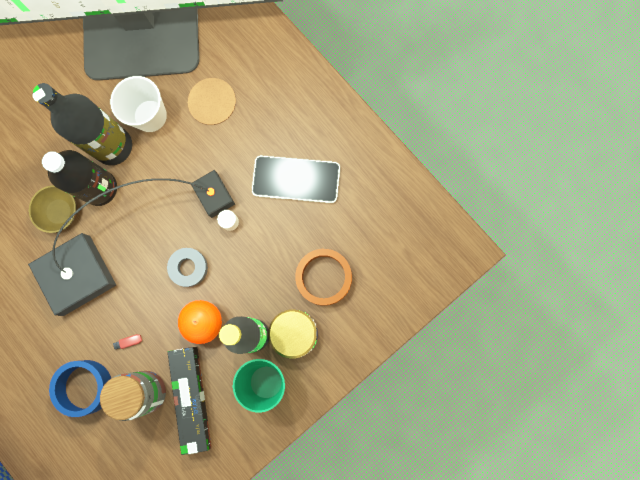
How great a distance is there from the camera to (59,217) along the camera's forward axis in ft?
4.479

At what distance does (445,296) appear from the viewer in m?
1.307

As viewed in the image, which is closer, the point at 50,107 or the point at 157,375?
the point at 50,107

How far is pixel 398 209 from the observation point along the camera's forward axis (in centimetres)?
133.2

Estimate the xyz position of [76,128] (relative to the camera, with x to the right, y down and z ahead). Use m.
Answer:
(-0.387, -0.177, 1.174)

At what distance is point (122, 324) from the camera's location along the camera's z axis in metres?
1.336

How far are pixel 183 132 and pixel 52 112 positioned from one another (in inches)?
11.45

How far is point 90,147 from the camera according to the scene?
49.16 inches

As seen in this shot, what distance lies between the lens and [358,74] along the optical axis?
224.2 centimetres

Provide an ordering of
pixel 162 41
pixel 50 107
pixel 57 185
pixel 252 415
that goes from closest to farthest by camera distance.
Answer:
1. pixel 50 107
2. pixel 57 185
3. pixel 252 415
4. pixel 162 41

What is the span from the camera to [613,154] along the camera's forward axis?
216.2cm

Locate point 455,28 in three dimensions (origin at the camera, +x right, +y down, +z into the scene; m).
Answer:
(0.411, -0.642, 2.242)

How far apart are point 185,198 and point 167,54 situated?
0.276m

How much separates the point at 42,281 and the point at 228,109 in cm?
45.6

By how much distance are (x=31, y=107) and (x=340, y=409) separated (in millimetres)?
1191

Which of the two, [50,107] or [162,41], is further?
[162,41]

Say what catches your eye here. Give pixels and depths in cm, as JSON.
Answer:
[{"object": "bowl", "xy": [51, 209], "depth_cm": 136.8}]

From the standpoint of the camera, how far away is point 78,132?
1.182 meters
